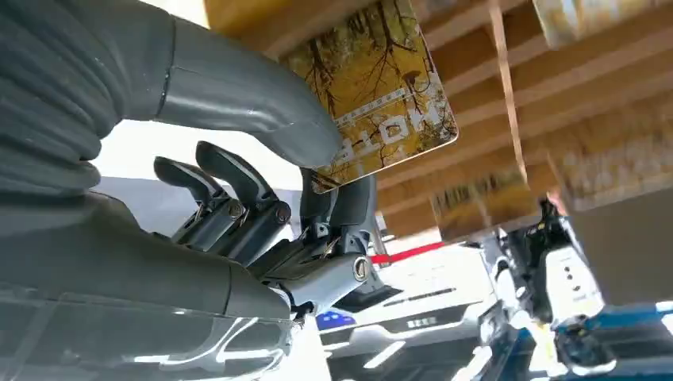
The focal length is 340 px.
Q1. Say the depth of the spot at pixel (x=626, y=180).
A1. 17 centimetres

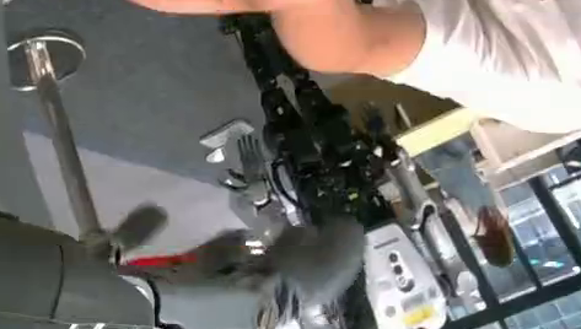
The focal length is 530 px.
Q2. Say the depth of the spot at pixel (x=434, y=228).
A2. 205 centimetres

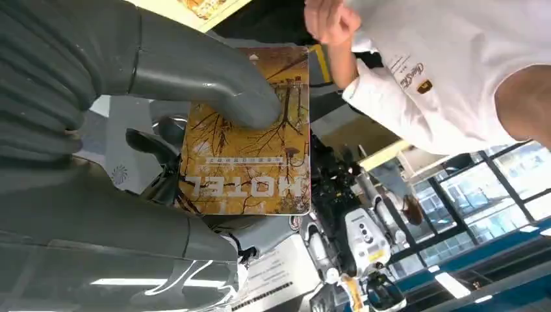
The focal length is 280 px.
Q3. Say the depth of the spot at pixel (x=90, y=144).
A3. 185 centimetres

